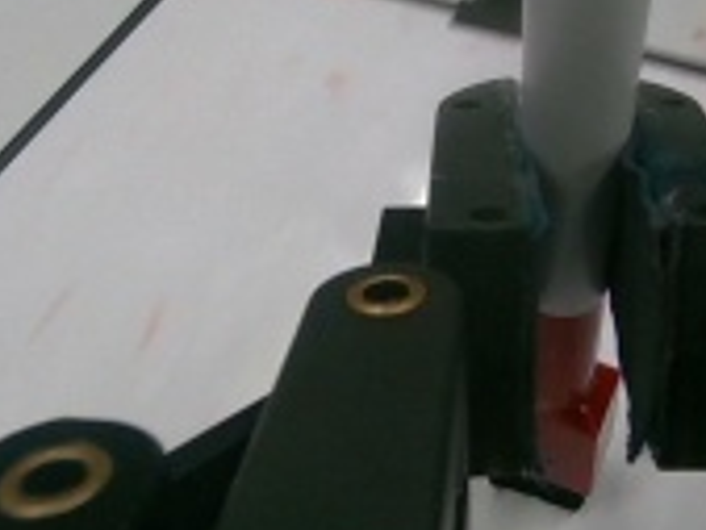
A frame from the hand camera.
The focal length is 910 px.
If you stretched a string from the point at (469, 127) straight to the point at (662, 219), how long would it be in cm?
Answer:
around 2.6cm
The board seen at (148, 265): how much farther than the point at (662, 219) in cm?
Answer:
around 8.6cm
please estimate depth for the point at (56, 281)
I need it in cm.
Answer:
around 16.6cm
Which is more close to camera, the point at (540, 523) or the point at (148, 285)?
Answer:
the point at (540, 523)
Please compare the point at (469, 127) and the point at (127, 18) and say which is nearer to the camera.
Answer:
the point at (469, 127)
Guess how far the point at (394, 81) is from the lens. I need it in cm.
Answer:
around 18.3cm
